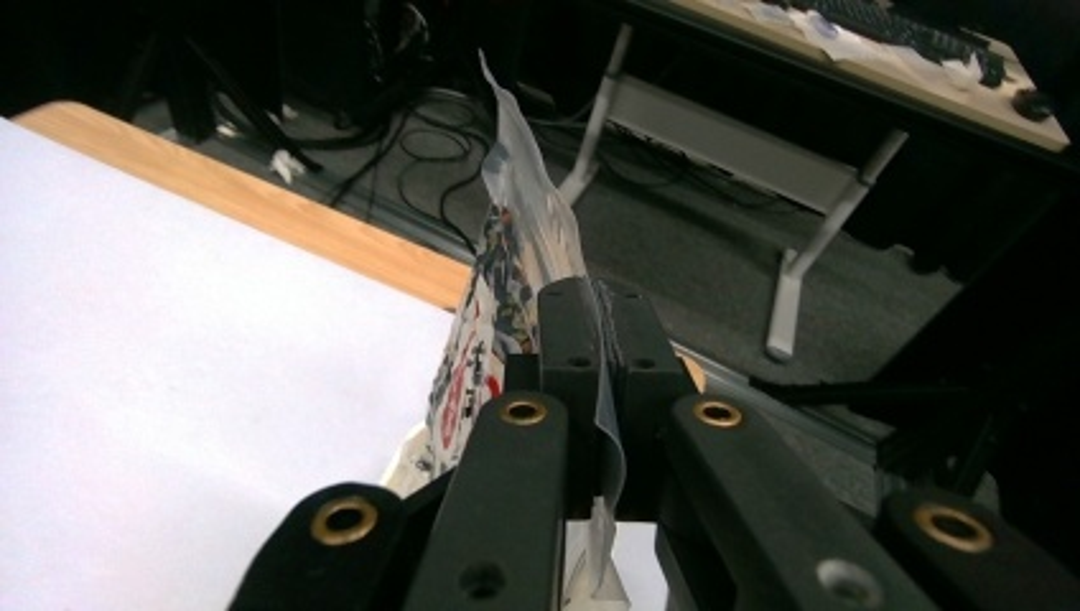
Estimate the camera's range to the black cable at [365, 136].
172.4cm
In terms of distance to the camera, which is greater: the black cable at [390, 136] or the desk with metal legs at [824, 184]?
the black cable
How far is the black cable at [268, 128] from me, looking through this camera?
152.3cm
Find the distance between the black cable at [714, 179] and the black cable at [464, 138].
88.8cm
